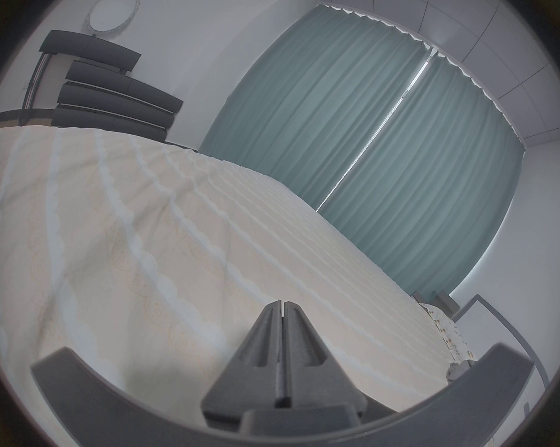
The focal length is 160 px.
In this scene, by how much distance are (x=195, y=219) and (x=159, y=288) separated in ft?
0.389

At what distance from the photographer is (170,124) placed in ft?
4.226

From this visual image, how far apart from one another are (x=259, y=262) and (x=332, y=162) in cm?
134.0

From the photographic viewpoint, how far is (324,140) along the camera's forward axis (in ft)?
4.293

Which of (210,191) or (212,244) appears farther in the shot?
(210,191)

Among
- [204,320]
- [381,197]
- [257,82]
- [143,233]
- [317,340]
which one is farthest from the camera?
[257,82]

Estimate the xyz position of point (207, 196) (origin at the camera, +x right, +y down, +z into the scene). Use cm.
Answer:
(-13.6, -5.2, 27.9)

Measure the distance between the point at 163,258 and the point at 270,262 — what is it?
15.1 centimetres

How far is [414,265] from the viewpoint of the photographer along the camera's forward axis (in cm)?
116.9

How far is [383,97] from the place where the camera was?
3.394 feet

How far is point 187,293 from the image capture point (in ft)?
0.384

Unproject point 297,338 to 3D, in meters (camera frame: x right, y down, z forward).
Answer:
(0.008, 0.053, 0.061)

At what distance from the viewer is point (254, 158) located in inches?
61.41

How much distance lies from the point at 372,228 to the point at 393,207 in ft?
0.854

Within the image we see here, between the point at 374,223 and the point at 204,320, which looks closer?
the point at 204,320

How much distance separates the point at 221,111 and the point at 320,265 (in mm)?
2088

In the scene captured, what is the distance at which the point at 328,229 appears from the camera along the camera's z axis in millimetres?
830

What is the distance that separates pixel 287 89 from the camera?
1.322m

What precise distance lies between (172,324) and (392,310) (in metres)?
0.598

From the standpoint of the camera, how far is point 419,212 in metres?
1.099

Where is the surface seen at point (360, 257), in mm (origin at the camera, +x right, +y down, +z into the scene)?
(441, 188, 791)

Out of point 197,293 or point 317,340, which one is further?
point 197,293

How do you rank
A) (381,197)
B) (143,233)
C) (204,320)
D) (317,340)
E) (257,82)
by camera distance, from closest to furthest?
(317,340) → (204,320) → (143,233) → (381,197) → (257,82)
